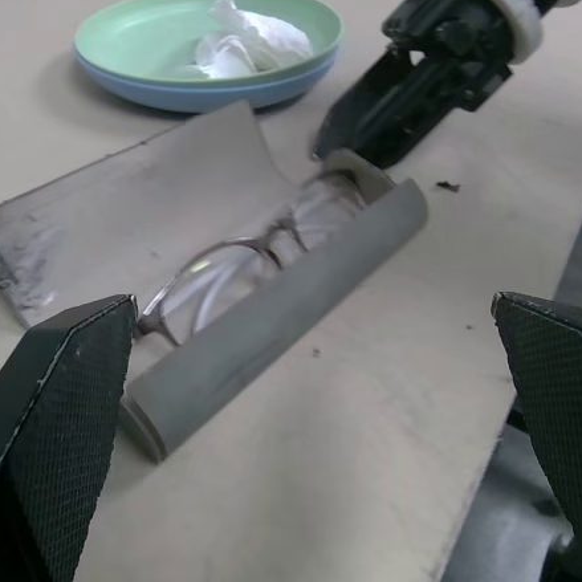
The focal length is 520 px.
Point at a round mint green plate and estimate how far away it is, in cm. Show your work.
Location: (142, 39)
Edge pixels: (76, 37), (340, 37)
Size in pixels = 340 − 76 = 264 px
Physical size ≈ 17.6 cm
Depth = focal length × physical size / size in pixels = 520 × 17.6 / 264 = 34.7 cm
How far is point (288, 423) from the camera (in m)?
0.177
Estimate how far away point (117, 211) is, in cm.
22.1
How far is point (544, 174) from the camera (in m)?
0.281
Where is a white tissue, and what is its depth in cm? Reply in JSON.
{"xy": [251, 44], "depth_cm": 33.8}
